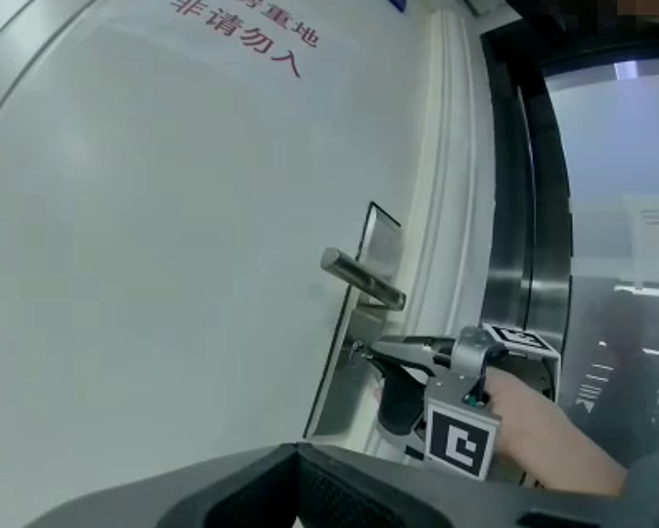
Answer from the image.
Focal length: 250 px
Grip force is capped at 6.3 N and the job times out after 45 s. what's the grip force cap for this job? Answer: The grip force is capped at 6.3 N.
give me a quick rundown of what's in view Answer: A white door with a metal lever and red Chinese characters fills most of the view. A hand reaches in from the right with a gripper-like device carrying square markers, its tip close to the lock plate below the lever. A dark frame with a glass panel is on the right side.
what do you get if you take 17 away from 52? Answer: Taking 17 away from 52 leaves 35.
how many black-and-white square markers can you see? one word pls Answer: Two
Out of the point at 183,433 and the point at 355,154, which one is the farther away? Answer: the point at 355,154
How much distance separates the camera from the handle at 360,277? Use cm. Answer: 25.4 cm
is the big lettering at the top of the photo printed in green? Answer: No, the lettering is red.
